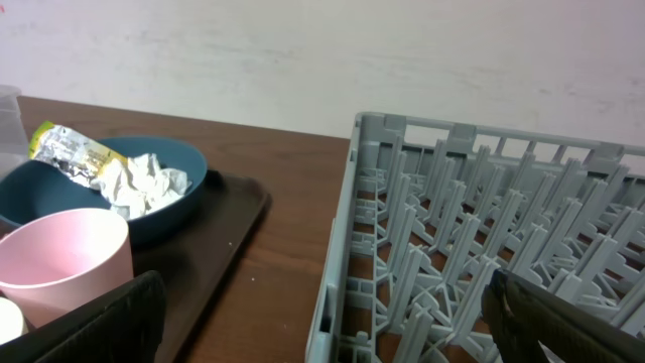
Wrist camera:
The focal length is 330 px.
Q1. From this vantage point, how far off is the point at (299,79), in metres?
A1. Close to 0.571m.

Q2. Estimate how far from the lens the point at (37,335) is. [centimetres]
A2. Close to 6.1cm.

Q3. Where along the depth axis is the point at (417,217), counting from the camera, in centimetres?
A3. Somewhere near 41.1cm.

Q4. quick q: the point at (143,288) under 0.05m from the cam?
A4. no

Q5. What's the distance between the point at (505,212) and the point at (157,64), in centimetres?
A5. ~60.9cm

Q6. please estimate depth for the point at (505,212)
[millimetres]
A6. Roughly 320mm from the viewpoint.

